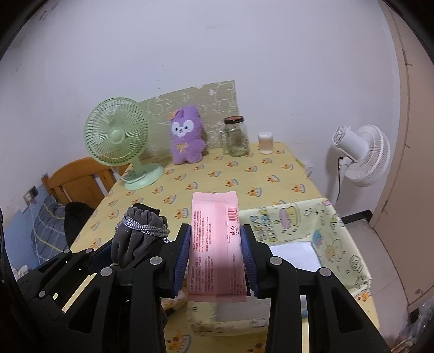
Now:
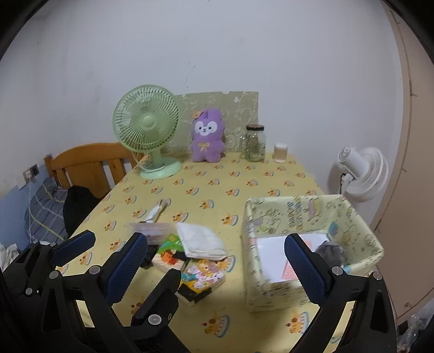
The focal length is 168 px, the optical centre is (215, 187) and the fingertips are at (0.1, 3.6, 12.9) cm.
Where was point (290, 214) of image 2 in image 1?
[258, 228]
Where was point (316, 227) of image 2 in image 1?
[296, 236]
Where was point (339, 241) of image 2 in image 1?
[323, 255]
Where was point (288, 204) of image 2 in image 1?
[251, 218]
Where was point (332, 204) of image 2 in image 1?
[313, 210]
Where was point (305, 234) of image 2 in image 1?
[282, 244]
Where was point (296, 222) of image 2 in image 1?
[268, 235]
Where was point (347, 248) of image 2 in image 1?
[330, 265]
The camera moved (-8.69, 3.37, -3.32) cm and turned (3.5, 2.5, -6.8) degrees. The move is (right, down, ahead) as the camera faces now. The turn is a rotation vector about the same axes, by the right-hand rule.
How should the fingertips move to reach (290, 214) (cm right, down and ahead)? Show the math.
Same point in image 1: (258, 228)
Lens distortion: too large to triangulate
Depth ≈ 26.8 cm
Right of the camera ≈ 13.1 cm
Down from the camera ≈ 4.8 cm
From the fingertips = (right, down, depth) - fingertips = (13.1, 4.8, 26.8) - (0.1, 3.6, 12.9) = (13.0, 1.2, 13.9) cm
Is that point where the fingertips would close? no
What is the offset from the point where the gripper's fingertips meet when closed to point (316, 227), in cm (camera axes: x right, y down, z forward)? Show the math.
Same point in image 1: (296, 236)
Lens distortion: too large to triangulate
Depth ≈ 28.0 cm
Right of the camera ≈ 19.8 cm
Down from the camera ≈ 7.9 cm
From the fingertips = (right, down, depth) - fingertips = (19.8, 7.9, 28.0) - (0.1, 3.6, 12.9) = (19.7, 4.3, 15.1) cm
Is that point where the fingertips would close? no
